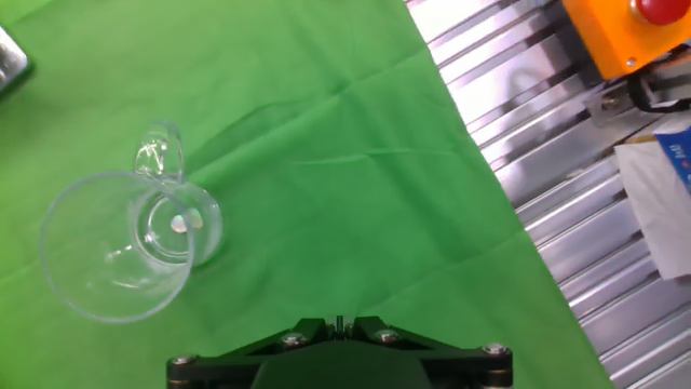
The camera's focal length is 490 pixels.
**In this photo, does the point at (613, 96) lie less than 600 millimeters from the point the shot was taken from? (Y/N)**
Y

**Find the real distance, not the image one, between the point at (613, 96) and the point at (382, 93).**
The point at (613, 96) and the point at (382, 93) sit about 201 millimeters from each other.

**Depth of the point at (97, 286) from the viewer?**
The distance between the lens and the point at (97, 286) is 406 millimeters.

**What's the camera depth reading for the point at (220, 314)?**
The z-distance from the camera to the point at (220, 314) is 419 millimeters.

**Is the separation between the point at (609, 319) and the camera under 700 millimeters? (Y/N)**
Y

